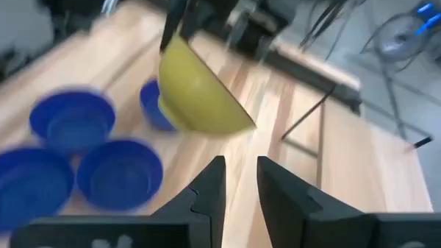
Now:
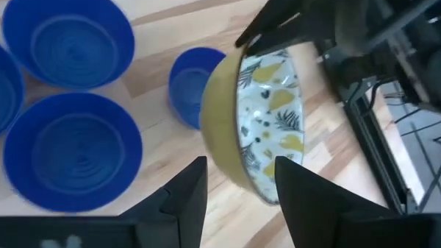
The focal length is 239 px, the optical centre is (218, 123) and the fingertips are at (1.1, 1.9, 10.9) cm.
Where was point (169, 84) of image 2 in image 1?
[146, 112]
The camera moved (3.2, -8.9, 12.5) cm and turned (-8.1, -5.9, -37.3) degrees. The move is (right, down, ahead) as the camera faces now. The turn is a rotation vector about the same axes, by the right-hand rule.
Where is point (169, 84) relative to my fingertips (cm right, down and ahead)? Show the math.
Match in image 1: (146, 112)
Lens distortion: small
Without the rotation = (146, 112) rotated by (8.1, 5.9, 37.3) degrees = (201, 46)
Parallax in y = 46 − 84 = -38 px
Pixels from centre = 46 − 123 = -77 px
Depth = (focal length × move down − pixels from centre × move ahead) / parallax = (239 × (-8.9) − (-77) × 12.5) / (-38) = (-2127.1 − (-962.5)) / (-38) = -1164.6 / (-38) = 30.6 cm
Right of the camera = (x − centre x) × depth / focal length = (169 − 218) × 30.6 / 239 = -6.3 cm
Down from the camera = (y − centre y) × depth / focal length = (84 − 123) × 30.6 / 239 = -5.0 cm
Offset = (right, down, depth) − fingertips = (-6.3, -5.0, 30.6) − (1.1, 1.9, 10.9) = (-7.4, -6.9, 19.7) cm
Between the fingers? no
